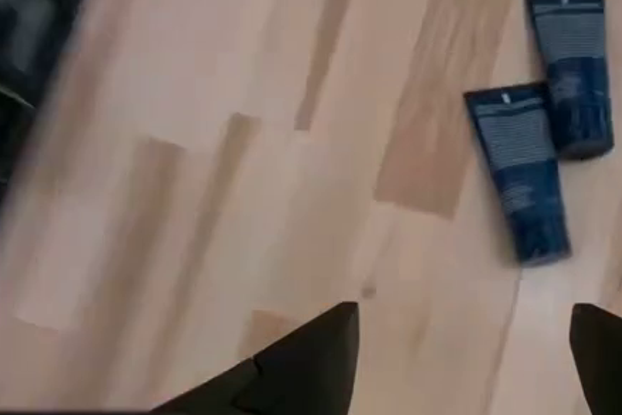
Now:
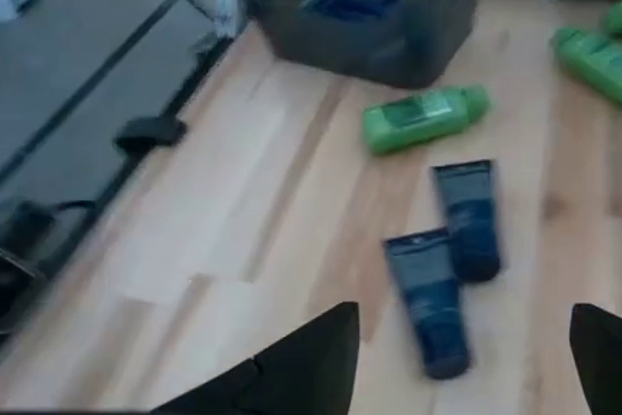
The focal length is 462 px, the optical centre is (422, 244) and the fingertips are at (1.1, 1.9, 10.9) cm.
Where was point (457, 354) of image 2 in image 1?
[553, 252]
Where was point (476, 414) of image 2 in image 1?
[560, 302]
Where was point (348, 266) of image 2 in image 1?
[423, 123]
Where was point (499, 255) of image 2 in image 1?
[608, 135]
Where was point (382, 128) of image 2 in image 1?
out of view
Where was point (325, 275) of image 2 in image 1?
[397, 132]
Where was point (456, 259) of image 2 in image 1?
[558, 134]
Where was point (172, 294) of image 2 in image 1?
[207, 139]
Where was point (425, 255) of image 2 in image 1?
[517, 121]
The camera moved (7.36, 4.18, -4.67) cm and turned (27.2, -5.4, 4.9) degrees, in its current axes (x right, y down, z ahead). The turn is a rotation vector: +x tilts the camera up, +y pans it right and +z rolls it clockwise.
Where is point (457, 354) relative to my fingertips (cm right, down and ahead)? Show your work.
Same point in image 1: (553, 252)
Lens distortion: small
Corrected for the turn = (553, 252) rotated by (-27.2, 5.4, -4.9) degrees = (634, 480)
Disparity in x = 634 - 457 = 177 px
Pixels from centre = 634 - 422 = 212 px
Depth = (focal length * move right - pixels from centre * move ahead) / disparity = (462 * 7.36 - 212 * (-4.67)) / 177 = (3400.32 - (-990.04)) / 177 = 4390.36 / 177 = 24.8 cm
Right of the camera = (x - centre x) * depth / focal length = (457 - 422) * 24.8 / 462 = 1.9 cm
Down from the camera = (y - centre y) * depth / focal length = (354 - 244) * 24.8 / 462 = 5.9 cm
Offset = (right, down, depth) - fingertips = (1.9, 5.9, 24.8) - (1.1, 1.9, 10.9) = (0.8, 4.0, 13.9) cm
Would closing now pinch that exact spot? no
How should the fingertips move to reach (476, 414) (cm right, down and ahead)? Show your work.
Same point in image 1: (560, 302)
Lens distortion: small
Corrected for the turn = (560, 302) rotated by (-27.2, 5.4, -4.9) degrees = (659, 549)
Disparity in x = 659 - 476 = 183 px
Pixels from centre = 659 - 422 = 237 px
Depth = (focal length * move right - pixels from centre * move ahead) / disparity = (462 * 7.36 - 237 * (-4.67)) / 183 = (3400.32 - (-1106.79)) / 183 = 4507.11 / 183 = 24.6 cm
Right of the camera = (x - centre x) * depth / focal length = (476 - 422) * 24.6 / 462 = 2.9 cm
Down from the camera = (y - centre y) * depth / focal length = (414 - 244) * 24.6 / 462 = 9.1 cm
Offset = (right, down, depth) - fingertips = (2.9, 9.1, 24.6) - (1.1, 1.9, 10.9) = (1.8, 7.2, 13.7) cm
Would closing now pinch that exact spot? no
